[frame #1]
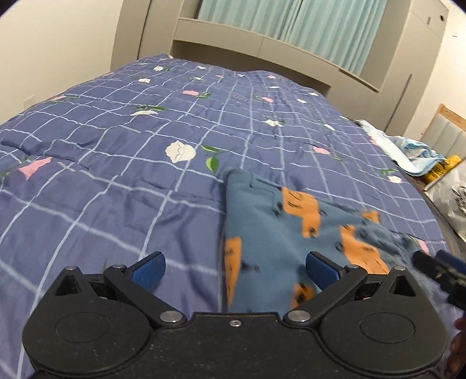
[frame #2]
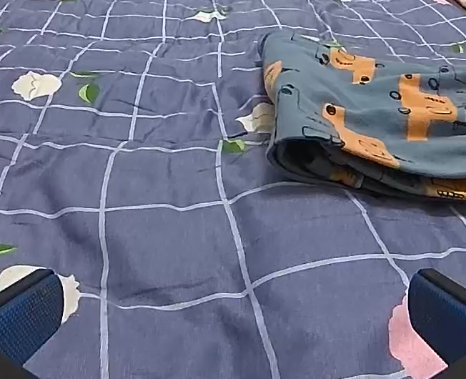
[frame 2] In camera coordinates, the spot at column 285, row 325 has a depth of 20.7 cm.
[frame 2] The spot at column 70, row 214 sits 27.3 cm from the camera.
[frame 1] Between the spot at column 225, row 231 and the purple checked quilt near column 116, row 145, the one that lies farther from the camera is the purple checked quilt near column 116, row 145.
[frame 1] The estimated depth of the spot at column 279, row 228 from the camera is 17.2 cm.
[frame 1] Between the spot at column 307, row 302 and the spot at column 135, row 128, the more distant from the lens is the spot at column 135, row 128.
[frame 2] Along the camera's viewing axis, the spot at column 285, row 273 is 23.0 cm out.
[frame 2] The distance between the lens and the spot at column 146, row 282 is 23.1 cm.
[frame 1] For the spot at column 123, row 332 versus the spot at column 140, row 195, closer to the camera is the spot at column 123, row 332.
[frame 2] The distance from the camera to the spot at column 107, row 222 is 27.0 cm.
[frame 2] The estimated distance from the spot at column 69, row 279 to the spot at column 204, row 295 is 6.0 cm.
